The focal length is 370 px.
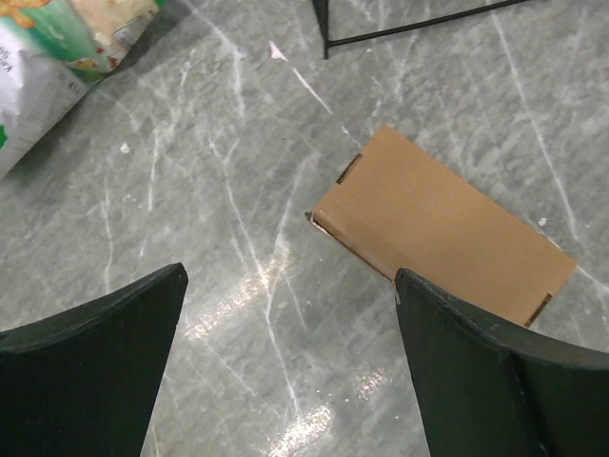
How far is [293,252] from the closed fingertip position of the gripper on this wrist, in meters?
0.192

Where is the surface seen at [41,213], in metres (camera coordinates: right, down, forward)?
(-0.257, -0.017, 0.362)

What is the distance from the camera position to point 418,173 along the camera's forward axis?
28.7 centimetres

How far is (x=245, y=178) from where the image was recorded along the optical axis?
0.353m

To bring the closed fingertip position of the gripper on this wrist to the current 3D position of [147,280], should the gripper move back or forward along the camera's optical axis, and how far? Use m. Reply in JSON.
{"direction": "back", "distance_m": 0.025}

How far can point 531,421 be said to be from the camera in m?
0.062

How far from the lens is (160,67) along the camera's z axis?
373 millimetres

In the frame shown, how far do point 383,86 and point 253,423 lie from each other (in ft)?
1.087

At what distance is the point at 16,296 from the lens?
353mm

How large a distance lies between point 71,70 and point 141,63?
0.073 metres

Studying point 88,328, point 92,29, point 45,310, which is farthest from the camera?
point 45,310

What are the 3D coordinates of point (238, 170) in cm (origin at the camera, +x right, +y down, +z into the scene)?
(-6.2, -5.7, 35.4)

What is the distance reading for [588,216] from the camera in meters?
0.328

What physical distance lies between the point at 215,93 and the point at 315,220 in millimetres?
175

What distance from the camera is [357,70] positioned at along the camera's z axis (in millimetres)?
359

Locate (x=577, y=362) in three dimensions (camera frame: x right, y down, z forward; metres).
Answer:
(0.045, 0.022, 0.061)

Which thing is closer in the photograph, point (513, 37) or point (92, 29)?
point (92, 29)

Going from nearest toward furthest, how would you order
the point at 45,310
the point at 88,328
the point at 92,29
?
the point at 88,328 < the point at 92,29 < the point at 45,310

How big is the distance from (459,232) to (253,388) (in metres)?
0.218

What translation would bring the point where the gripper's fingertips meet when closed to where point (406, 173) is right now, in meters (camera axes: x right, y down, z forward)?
(0.086, -0.062, 0.139)

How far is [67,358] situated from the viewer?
0.076 metres

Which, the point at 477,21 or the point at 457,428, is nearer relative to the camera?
the point at 457,428

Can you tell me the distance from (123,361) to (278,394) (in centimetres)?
25.3

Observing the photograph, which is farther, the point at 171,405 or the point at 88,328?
the point at 171,405

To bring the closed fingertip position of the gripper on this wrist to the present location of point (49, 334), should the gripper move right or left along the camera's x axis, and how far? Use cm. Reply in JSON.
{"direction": "left", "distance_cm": 4.8}

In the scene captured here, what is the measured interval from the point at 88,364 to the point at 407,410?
0.299 m

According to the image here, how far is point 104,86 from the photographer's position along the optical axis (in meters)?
0.375
